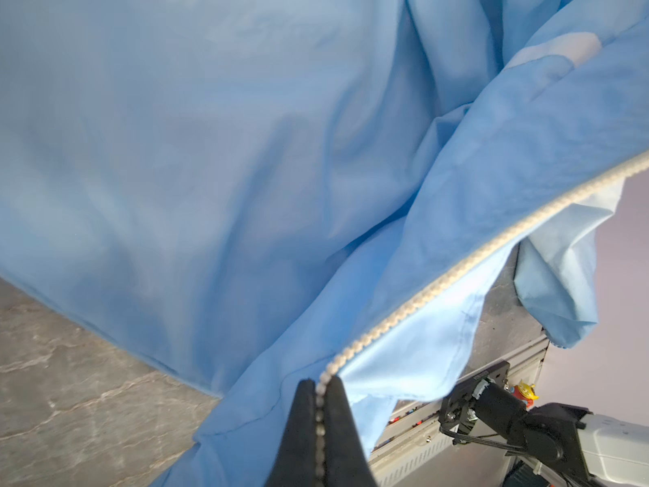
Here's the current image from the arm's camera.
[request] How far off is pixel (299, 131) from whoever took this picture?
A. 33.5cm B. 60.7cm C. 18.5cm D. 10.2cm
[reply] C
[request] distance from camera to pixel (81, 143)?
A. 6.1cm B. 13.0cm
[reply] B
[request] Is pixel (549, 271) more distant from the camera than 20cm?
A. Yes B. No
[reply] A
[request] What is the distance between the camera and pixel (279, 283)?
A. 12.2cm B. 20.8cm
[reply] B
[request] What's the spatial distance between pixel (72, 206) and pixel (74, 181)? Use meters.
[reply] 0.012m.
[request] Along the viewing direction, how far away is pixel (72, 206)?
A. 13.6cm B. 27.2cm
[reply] A
